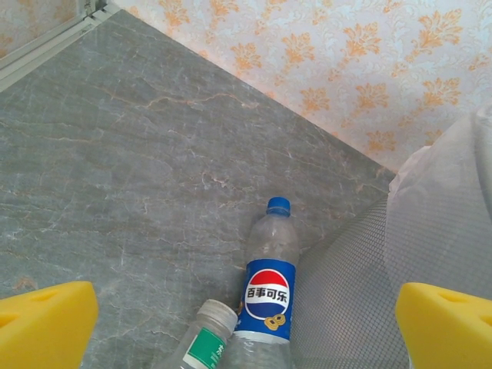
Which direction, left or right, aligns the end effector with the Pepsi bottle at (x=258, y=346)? right
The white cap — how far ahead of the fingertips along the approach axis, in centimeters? 14.8
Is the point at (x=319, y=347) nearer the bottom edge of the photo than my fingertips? yes
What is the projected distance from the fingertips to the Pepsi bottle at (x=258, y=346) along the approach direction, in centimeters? 15.5
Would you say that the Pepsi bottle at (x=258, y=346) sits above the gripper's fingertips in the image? no
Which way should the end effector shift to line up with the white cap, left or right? left
